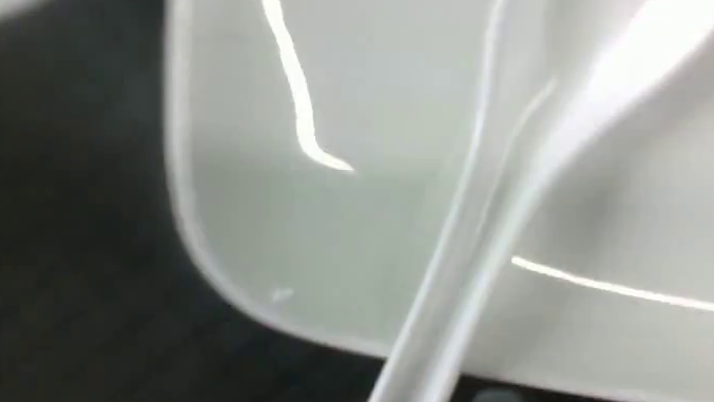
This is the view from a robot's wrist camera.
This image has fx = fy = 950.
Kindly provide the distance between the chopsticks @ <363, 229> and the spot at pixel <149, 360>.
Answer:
I can't see the chopsticks here.
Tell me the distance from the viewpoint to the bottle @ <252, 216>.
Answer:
I can't find the bottle in this picture.
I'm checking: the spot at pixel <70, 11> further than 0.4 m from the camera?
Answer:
no
